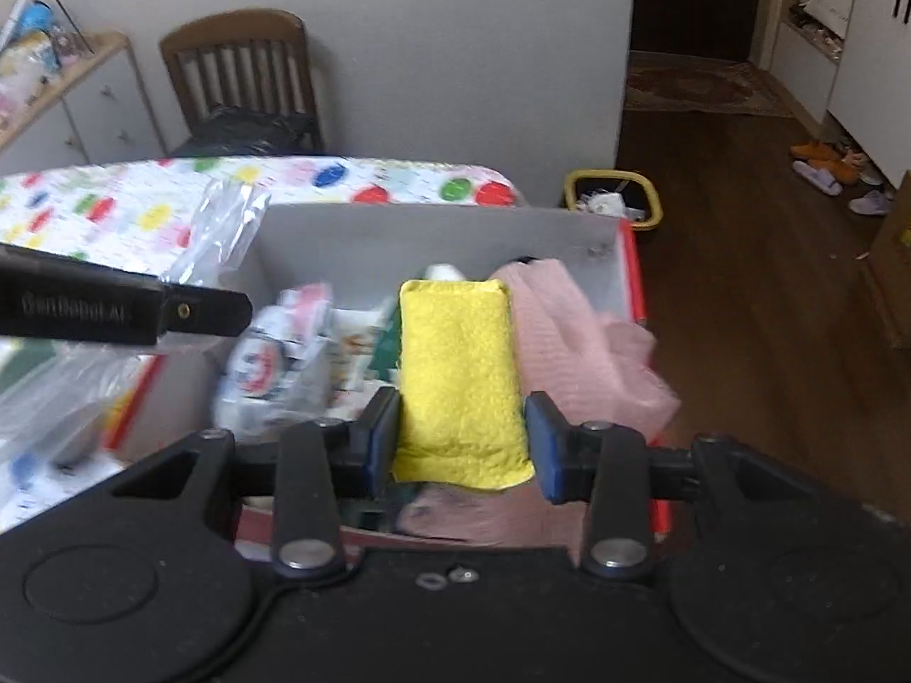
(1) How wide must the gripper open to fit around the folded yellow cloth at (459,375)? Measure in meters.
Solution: 0.034 meters
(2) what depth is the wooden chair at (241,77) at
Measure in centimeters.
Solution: 120.7 centimeters
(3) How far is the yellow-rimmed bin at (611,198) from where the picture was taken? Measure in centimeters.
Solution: 132.4 centimeters
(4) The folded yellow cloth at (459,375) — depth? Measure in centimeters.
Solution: 14.6 centimeters
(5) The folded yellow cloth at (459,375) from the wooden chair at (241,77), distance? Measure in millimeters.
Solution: 1325 millimeters
